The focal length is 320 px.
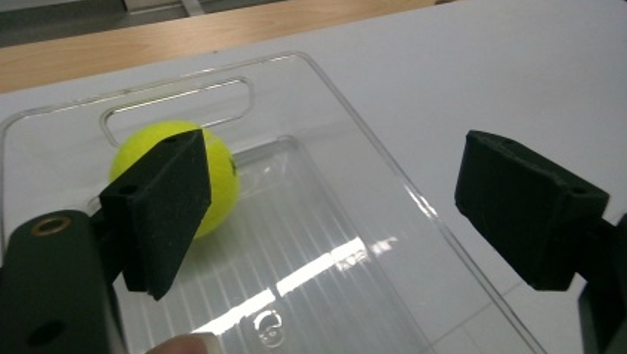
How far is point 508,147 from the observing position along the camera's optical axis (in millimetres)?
86

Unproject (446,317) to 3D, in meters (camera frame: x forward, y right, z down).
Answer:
(0.190, 0.078, 0.083)

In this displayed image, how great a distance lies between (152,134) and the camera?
0.167 meters

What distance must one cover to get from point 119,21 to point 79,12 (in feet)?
0.619

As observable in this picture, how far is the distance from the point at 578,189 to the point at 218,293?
170 mm

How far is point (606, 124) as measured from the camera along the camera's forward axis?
31.4cm

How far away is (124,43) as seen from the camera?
34.2cm

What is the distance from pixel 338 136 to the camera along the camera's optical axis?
0.263 meters

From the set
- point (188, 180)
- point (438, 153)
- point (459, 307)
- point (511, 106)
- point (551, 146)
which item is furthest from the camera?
point (511, 106)

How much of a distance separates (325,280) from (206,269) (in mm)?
70

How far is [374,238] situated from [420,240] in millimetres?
32

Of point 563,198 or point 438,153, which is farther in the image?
point 438,153

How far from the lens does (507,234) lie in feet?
0.272

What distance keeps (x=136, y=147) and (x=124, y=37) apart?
0.837 feet

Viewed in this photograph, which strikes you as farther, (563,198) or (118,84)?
(118,84)

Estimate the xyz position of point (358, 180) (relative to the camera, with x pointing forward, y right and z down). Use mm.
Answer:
(240, 33, 3)

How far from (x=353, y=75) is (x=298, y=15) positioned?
15.2 cm

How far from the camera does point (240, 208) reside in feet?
0.703

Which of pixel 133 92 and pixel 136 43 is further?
pixel 136 43

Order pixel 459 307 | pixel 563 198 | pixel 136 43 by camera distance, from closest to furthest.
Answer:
1. pixel 563 198
2. pixel 459 307
3. pixel 136 43

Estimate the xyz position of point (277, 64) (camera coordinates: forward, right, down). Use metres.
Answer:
(0.198, -0.022, -0.069)

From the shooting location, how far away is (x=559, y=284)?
2.93 inches

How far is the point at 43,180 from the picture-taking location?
208mm
